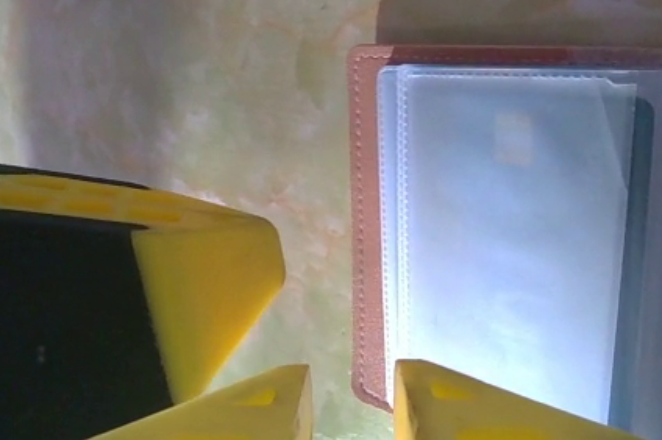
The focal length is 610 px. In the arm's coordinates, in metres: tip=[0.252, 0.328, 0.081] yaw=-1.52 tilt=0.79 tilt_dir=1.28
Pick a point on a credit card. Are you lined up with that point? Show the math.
Credit card: pixel (637, 248)
Spot straight below the gripper: (518, 285)
Gap right in the image ~ 0.024 m
Gap up in the image ~ 0.013 m
Image right, in the arm's axes = (cos(yaw), sin(yaw)) = (cos(-1.52), sin(-1.52)) = (0.051, -0.999)
Image up, in the arm's axes = (-sin(yaw), cos(yaw)) = (0.999, 0.051)
Move = gap right * image right + gap up * image up = 0.024 * (0.051, -0.999) + 0.013 * (0.999, 0.051) = (0.014, -0.023) m
Goal = tip + move = (0.252, 0.328) + (0.014, -0.023) = (0.266, 0.305) m
Distance to move = sqrt(0.014**2 + (-0.023)**2) = 0.027 m
Lined up (within 0.02 m)? 0.027 >= 0.02, so no
